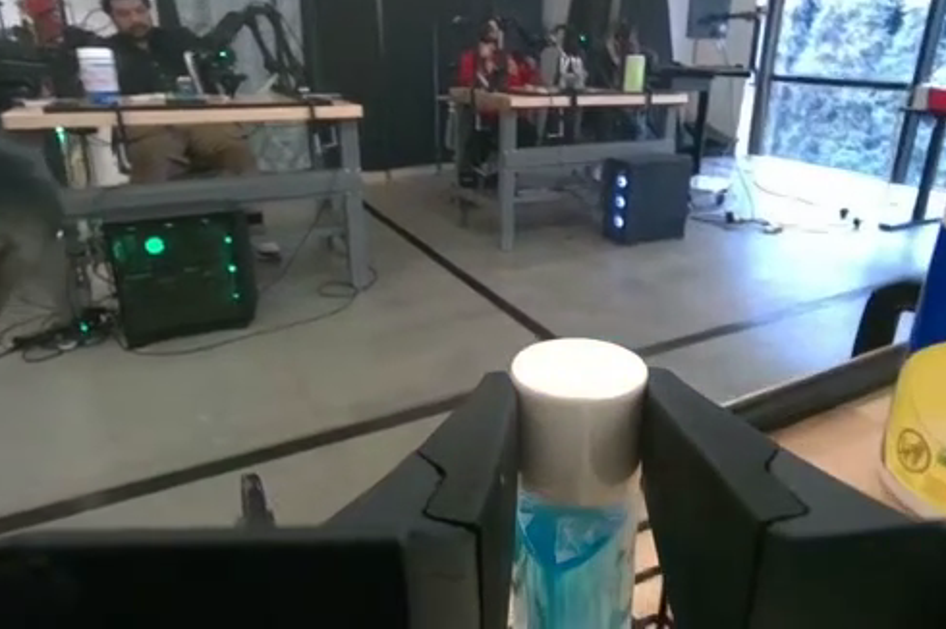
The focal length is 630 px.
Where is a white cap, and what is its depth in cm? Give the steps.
Position in the image: (582, 377)
Edges: (579, 340), (579, 504)
Apparent size = 504 − 340 = 164 px
True size ≈ 2.7 cm
Distance from the camera = focal length × true size ÷ apparent size = 630 × 2.7 ÷ 164 = 10.4 cm
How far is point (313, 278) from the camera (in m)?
3.180
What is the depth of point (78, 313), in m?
2.561
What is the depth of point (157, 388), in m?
2.162
